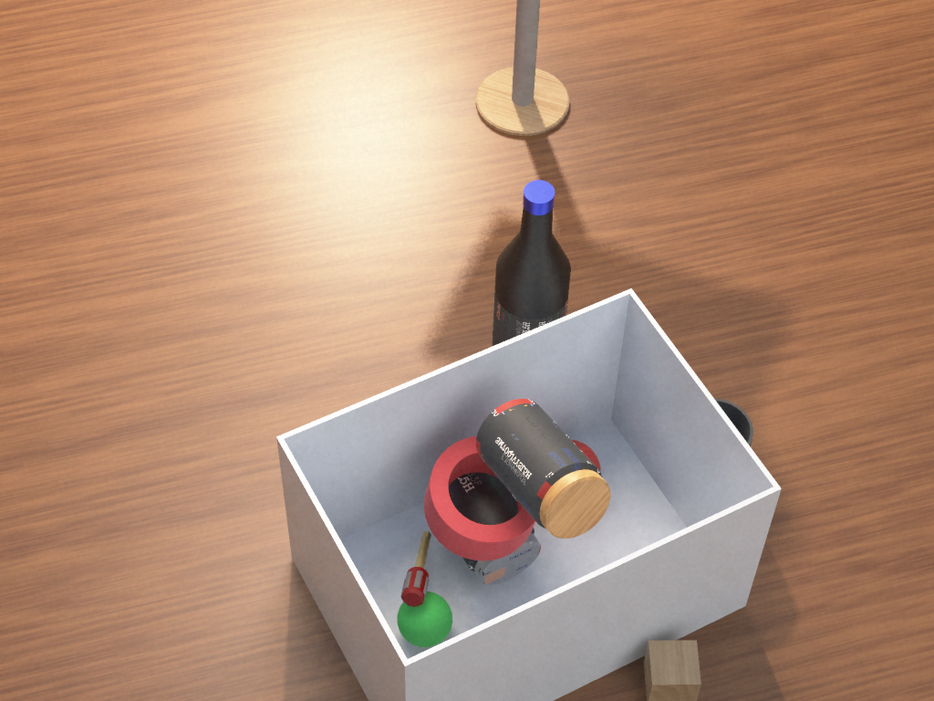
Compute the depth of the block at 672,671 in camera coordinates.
1.64 m
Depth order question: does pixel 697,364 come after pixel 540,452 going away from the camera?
yes
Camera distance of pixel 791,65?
2.20 m
